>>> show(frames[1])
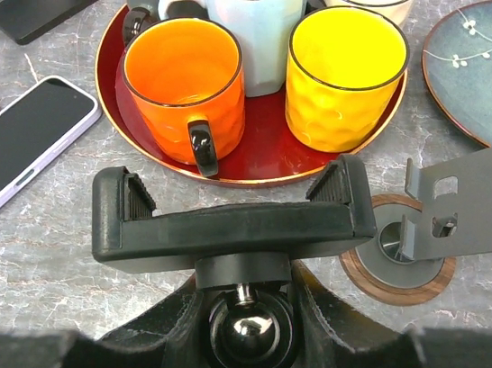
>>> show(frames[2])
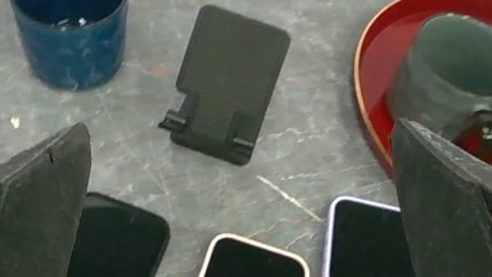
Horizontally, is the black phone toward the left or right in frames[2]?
left
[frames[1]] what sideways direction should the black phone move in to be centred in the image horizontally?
right
